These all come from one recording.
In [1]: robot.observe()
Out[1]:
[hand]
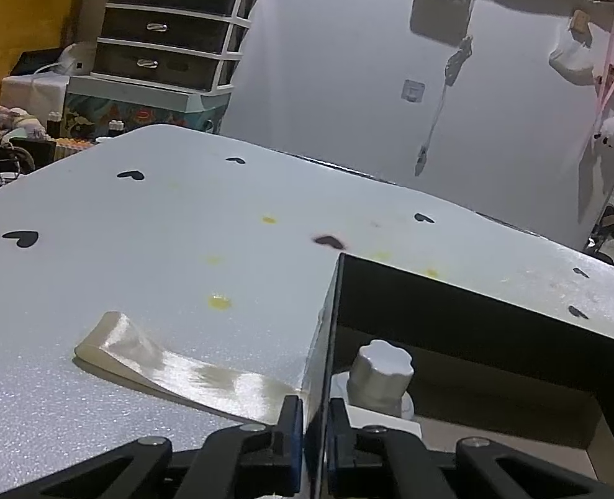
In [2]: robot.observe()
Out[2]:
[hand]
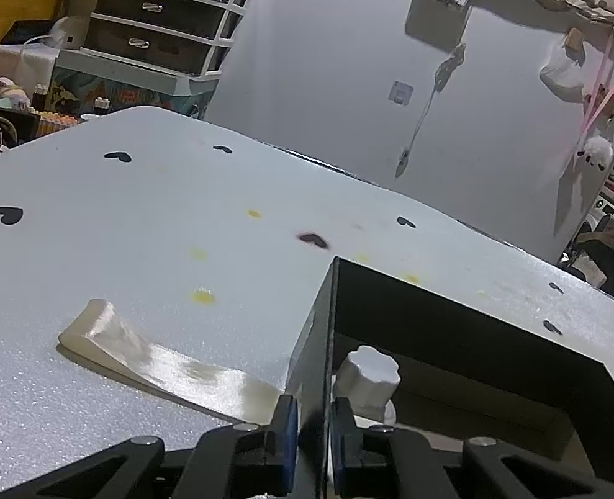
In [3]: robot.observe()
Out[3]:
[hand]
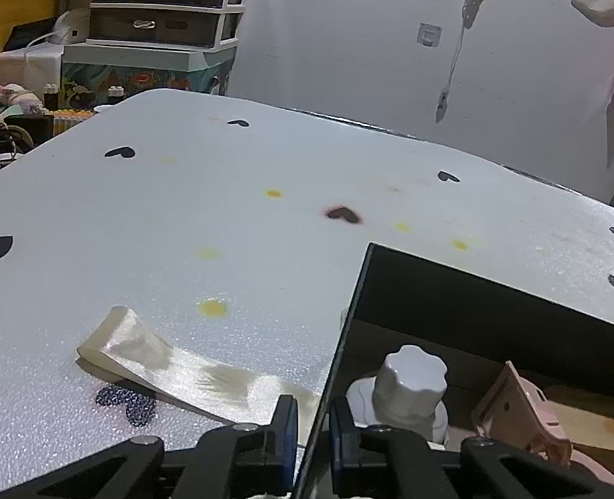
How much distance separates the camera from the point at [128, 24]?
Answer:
92.8 centimeters
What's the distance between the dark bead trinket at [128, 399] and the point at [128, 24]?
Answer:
100.2 centimeters
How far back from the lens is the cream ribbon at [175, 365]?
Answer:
21.2 centimeters
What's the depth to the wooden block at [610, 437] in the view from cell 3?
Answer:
18.6 centimeters
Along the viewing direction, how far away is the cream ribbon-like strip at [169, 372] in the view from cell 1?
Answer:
22.3 centimeters
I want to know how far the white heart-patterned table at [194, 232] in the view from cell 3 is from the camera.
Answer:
32.2 centimeters
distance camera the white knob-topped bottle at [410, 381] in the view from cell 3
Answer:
18.3 centimeters
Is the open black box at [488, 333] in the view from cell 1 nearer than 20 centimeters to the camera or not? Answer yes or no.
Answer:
no
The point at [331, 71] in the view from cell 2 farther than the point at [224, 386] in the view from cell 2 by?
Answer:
97.0 centimeters
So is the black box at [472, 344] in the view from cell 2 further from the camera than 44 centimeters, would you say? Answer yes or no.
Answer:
no
